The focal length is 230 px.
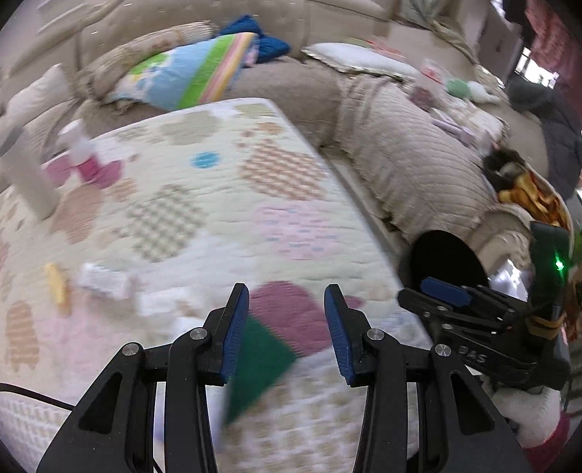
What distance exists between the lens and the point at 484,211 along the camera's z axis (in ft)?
1.76

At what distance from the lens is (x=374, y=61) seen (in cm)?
101.3

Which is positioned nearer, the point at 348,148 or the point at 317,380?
the point at 317,380

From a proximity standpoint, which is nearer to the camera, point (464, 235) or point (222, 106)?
point (222, 106)

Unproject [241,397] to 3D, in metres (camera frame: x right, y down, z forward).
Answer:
(-0.038, 0.127, 0.150)

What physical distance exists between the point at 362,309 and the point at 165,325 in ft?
0.67

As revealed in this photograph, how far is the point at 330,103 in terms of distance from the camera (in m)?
0.98

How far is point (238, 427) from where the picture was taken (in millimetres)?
152

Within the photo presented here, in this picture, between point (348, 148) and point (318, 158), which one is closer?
point (318, 158)

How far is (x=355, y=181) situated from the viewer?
1.08m

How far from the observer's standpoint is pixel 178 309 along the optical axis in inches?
8.07

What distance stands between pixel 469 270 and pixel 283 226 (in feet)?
1.15

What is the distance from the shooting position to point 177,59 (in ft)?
2.09

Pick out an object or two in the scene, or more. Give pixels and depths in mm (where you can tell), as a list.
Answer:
- blurred white wrapper (104, 281): 176 mm
- white cylinder (24, 177)
- pink-labelled bottle (85, 154)
- small yellow scrap (56, 287)
- quilt-covered table (221, 215): 275 mm
- black trash bin (446, 258): 369 mm

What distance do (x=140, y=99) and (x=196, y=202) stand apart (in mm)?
728

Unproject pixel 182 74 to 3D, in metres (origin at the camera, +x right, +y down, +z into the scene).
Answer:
(-0.407, -0.616, 0.658)

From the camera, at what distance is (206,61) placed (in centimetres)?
68.6

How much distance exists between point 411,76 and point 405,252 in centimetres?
141.7
